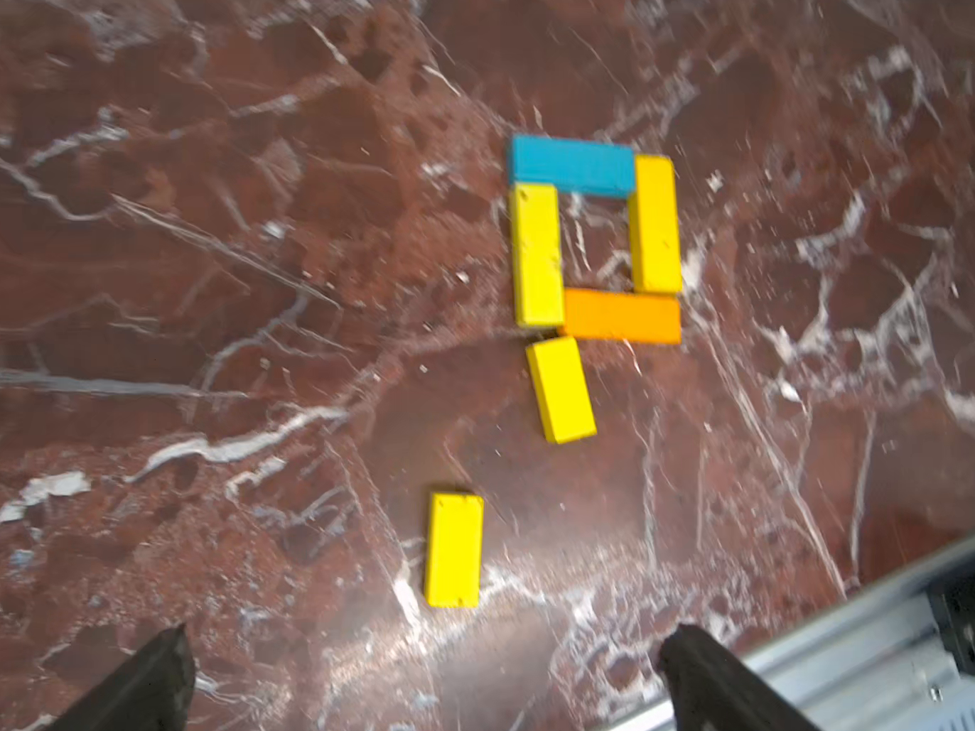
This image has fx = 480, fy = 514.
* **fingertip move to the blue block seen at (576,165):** 4.0 inches to the right, 2.5 inches up and 11.6 inches forward
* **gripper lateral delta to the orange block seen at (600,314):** 4.6 inches to the right
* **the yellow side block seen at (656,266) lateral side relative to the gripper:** right
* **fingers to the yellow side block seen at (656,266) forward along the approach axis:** 10.6 inches
